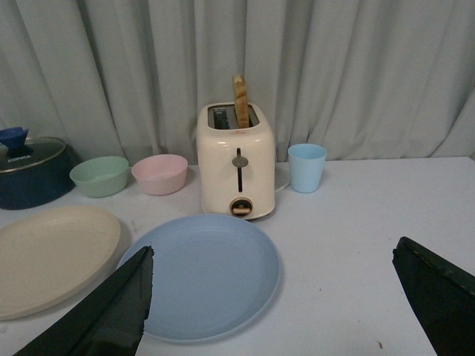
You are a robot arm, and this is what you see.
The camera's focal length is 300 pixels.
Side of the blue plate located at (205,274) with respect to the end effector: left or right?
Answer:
left
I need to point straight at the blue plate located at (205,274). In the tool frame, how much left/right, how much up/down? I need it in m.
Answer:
0.056m left, then 0.259m down
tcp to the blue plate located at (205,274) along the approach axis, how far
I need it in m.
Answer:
0.224m
